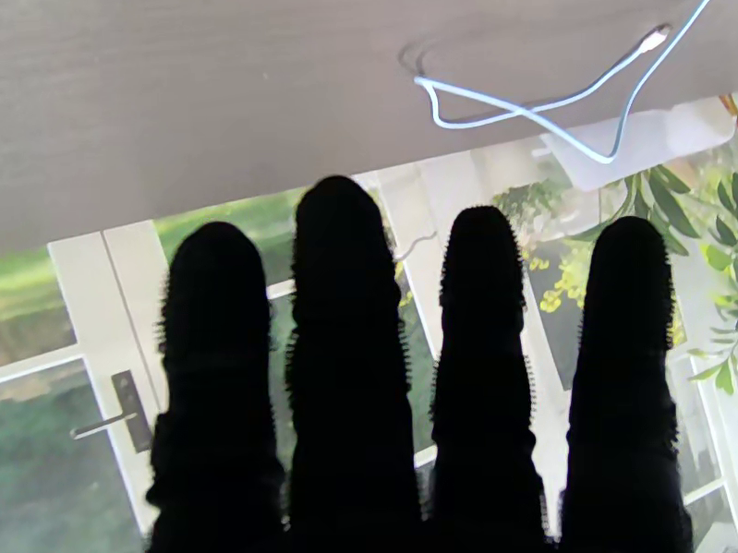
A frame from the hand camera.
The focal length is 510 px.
[INFO] the point at (x=689, y=78) observed depth: 47 cm
[INFO] camera-to-point at (x=292, y=115) distance: 32 cm
[INFO] the point at (x=630, y=199) depth estimate: 58 cm
[INFO] camera proximity the point at (x=71, y=138) vs the point at (x=535, y=187): the point at (x=71, y=138)
[INFO] more remote of the point at (x=336, y=25) and the point at (x=712, y=311): the point at (x=712, y=311)
[INFO] true distance the point at (x=292, y=115) to the point at (x=71, y=138): 12 cm
